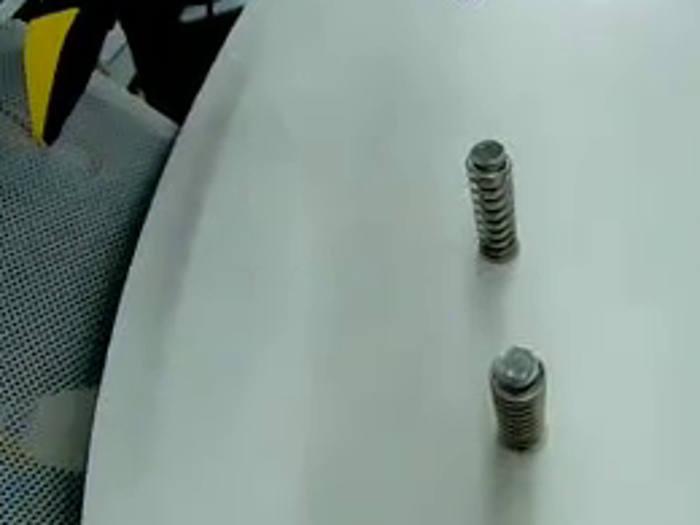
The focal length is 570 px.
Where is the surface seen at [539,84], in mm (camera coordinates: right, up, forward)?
(94, 101, 289)

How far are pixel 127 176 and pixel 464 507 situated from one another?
27.6cm

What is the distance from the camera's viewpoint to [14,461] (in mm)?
242

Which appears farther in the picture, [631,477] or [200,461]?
[200,461]

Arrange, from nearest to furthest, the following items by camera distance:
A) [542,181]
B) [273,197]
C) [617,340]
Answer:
1. [617,340]
2. [542,181]
3. [273,197]

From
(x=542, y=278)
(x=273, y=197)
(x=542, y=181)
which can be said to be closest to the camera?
(x=542, y=278)

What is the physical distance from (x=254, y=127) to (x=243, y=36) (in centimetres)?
12.4

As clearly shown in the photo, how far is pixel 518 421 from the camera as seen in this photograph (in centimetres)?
16.0

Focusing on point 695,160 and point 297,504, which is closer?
point 297,504

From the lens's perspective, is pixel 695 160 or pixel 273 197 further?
pixel 273 197

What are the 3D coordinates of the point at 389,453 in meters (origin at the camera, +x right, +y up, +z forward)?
(0.013, -0.069, 0.199)

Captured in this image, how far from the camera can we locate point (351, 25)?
37.2 cm

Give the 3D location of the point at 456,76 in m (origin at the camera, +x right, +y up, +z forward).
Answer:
(0.053, 0.107, 0.309)

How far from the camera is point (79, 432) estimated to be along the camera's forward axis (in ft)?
0.90

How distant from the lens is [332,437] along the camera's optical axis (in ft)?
0.69

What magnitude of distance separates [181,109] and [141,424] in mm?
896

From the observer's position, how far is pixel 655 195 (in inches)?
9.03

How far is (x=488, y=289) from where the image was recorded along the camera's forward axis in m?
0.23

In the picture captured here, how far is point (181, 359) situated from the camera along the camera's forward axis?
0.834ft

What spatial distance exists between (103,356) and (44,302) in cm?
4.7

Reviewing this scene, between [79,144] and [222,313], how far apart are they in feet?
0.51

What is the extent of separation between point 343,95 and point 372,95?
18 mm

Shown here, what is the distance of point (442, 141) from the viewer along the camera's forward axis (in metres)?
0.28
